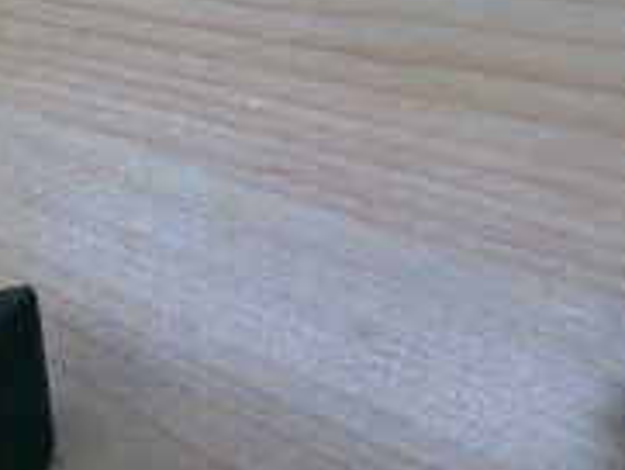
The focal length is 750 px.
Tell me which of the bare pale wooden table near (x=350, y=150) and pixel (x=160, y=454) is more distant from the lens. My answer is the bare pale wooden table near (x=350, y=150).
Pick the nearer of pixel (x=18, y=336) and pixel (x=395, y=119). That would be pixel (x=18, y=336).
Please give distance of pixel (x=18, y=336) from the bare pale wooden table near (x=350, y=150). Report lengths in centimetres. Straight line: 6.3 cm.
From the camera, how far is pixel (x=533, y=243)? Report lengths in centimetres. Depth: 11.5 cm.
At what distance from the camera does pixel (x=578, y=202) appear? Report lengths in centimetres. Roughly 11.9 cm from the viewpoint.
